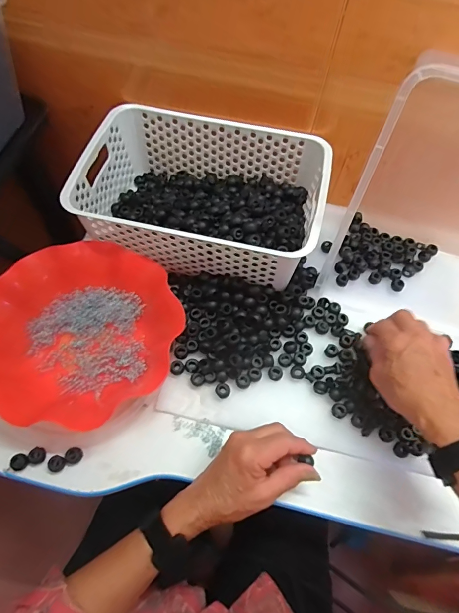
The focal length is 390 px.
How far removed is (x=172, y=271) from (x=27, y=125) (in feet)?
0.927

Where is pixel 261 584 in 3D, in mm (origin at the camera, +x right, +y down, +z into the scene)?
(39, 342, 476)

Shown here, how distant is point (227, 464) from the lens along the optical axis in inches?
15.24

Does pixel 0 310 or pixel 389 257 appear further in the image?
pixel 389 257

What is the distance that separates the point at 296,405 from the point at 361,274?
21.2 cm

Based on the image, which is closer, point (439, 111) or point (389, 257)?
point (439, 111)

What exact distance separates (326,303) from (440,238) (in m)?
0.216

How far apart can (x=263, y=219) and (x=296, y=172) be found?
0.137 m

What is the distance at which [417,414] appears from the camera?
368mm

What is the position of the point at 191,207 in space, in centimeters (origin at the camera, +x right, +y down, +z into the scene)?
(-5.4, -13.8, 55.2)

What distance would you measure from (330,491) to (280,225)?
0.320 meters

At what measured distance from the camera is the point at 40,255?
48.5 cm

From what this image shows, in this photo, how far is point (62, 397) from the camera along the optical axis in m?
0.457

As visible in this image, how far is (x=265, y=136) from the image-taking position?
1.805 feet

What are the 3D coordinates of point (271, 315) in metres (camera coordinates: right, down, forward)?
(0.055, 0.012, 0.511)

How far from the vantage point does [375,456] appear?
1.481ft

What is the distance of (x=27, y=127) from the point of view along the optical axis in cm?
54.4

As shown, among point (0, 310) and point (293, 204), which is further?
point (293, 204)

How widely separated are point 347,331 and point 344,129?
0.893 ft

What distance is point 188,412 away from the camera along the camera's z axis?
1.542 ft

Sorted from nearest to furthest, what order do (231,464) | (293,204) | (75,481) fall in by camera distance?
1. (231,464)
2. (75,481)
3. (293,204)

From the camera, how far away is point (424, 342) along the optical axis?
0.416m

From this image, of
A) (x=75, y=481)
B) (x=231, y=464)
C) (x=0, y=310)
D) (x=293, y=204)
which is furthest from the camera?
(x=293, y=204)
